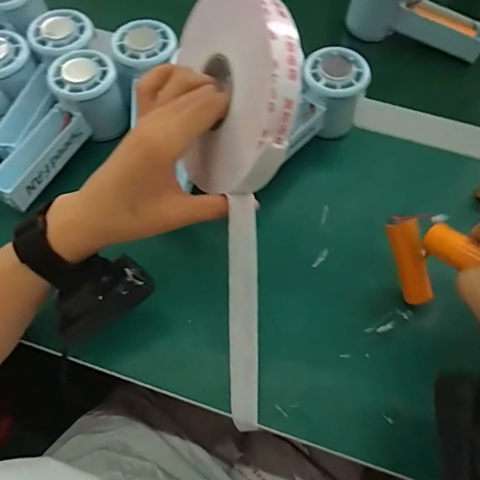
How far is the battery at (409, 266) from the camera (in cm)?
31.6
